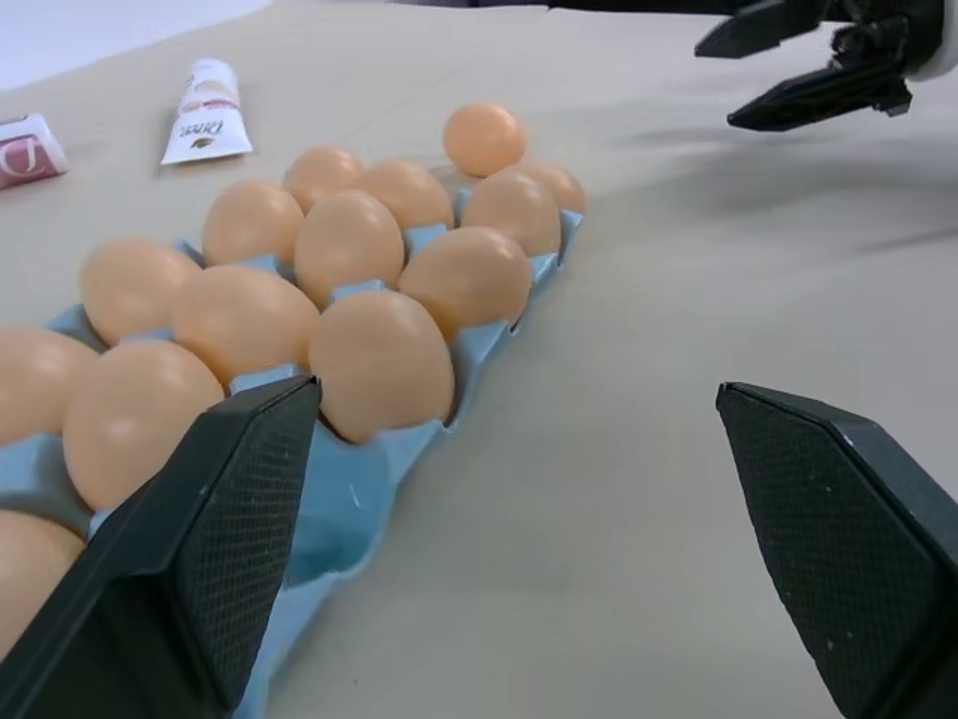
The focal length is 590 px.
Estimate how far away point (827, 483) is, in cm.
7.2
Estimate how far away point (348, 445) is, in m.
0.164
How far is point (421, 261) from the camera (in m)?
0.203
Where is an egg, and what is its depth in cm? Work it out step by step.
Position in the image: (380, 360)
Edge pixels: (360, 292), (398, 427)
Size in the image = sqrt((398 - 360)^2 + (427 - 292)^2) = 140 px
Real size: about 4.2 cm
Distance = focal length * real size / size in the image = 590 * 4.2 / 140 = 17.7 cm
